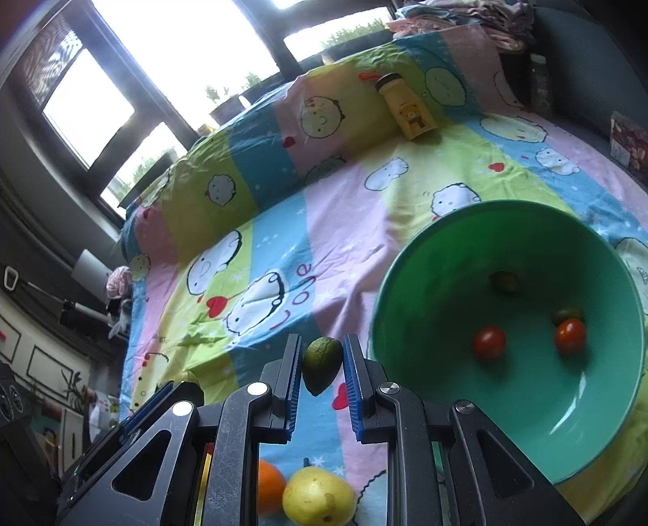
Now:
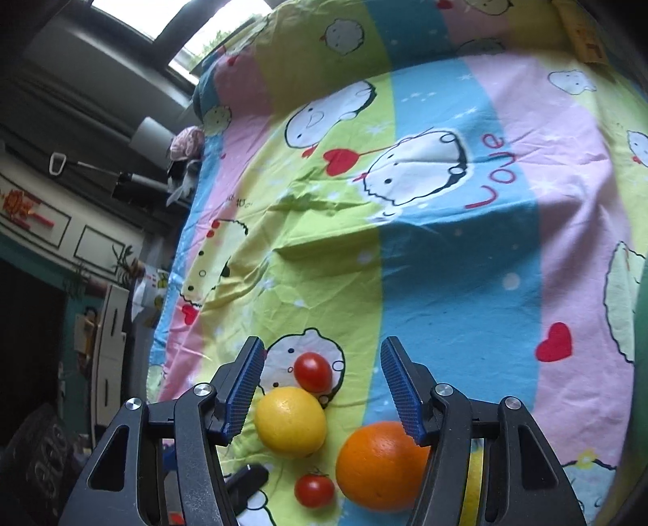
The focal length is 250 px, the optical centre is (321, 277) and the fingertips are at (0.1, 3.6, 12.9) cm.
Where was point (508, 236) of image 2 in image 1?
[298, 340]
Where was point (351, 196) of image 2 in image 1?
[220, 332]
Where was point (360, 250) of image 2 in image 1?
[223, 367]
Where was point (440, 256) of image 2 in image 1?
[262, 362]
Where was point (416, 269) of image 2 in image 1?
[253, 372]
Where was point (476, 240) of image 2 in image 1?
[279, 347]
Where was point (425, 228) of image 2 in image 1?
[249, 347]
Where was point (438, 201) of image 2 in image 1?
[259, 328]
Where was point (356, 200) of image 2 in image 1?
[222, 335]
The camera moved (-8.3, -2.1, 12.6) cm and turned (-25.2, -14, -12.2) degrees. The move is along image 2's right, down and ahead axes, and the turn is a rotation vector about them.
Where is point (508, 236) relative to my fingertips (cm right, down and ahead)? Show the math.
Same point in image 1: (298, 340)
Lens distortion: too large to triangulate
Depth: about 12.6 cm
Right of the camera: about 11.9 cm
Down from the camera: about -2.6 cm
Offset = (right, down, depth) - fingertips = (11.9, -2.6, 12.6) - (0.1, 3.6, 12.9) = (11.8, -6.2, -0.3) cm
Is that point where the fingertips would close? no
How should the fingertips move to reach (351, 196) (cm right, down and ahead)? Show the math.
Same point in image 1: (220, 332)
Lens distortion: too large to triangulate
Depth: about 21.8 cm
Right of the camera: about 2.7 cm
Down from the camera: about -7.3 cm
Offset = (right, down, depth) - fingertips = (2.7, -7.3, 21.8) - (0.1, 3.6, 12.9) = (2.6, -10.9, 8.9) cm
Is that point where the fingertips would close? no
